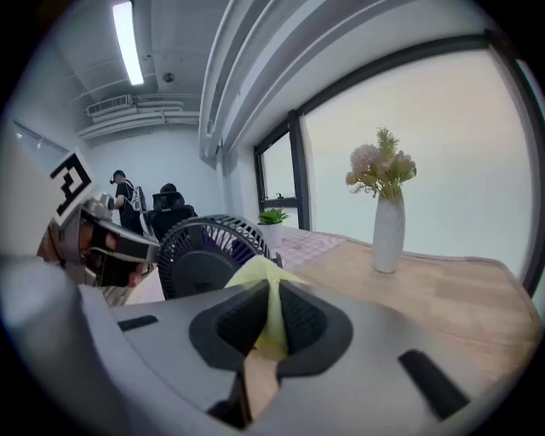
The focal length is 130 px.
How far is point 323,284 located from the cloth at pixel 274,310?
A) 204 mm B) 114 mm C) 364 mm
A
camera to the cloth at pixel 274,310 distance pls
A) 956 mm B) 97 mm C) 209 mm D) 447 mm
B
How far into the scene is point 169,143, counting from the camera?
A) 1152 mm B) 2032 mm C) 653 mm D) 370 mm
B
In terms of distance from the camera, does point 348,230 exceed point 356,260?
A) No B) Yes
B
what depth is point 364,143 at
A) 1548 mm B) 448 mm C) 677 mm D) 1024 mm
C
